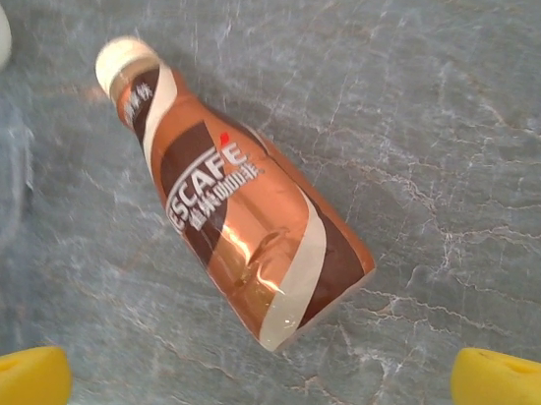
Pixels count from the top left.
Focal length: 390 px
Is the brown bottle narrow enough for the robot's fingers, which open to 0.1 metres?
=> Yes.
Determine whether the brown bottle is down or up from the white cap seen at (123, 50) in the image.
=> Down.
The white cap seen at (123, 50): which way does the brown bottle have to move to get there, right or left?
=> Left.
